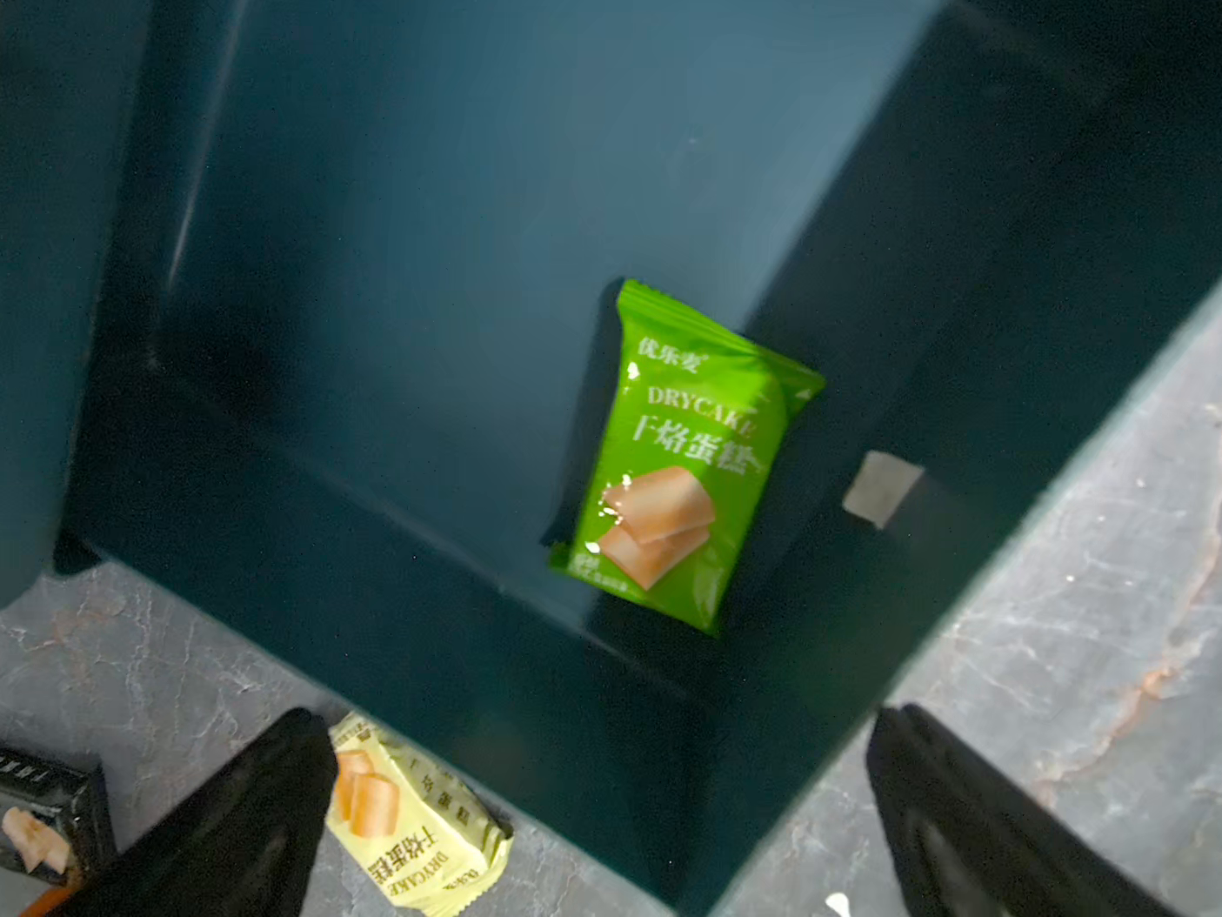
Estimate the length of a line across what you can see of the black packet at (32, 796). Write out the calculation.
Physical span ≈ 4.7 cm
Opposite edges: (10, 869), (45, 758)
Apparent span = √((45 - 10)² + (869 - 758)²) = 116 px
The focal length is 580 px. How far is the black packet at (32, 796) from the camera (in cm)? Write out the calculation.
Distance from the camera = focal length × physical span / apparent span = 580 × 4.7 / 116 = 23.5 cm
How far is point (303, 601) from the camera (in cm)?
14.0
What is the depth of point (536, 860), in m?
0.21
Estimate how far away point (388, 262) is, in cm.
16.1
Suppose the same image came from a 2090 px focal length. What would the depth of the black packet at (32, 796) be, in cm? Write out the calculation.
Distance from the camera = focal length × physical span / apparent span = 2090 × 4.7 / 116 = 84.7 cm
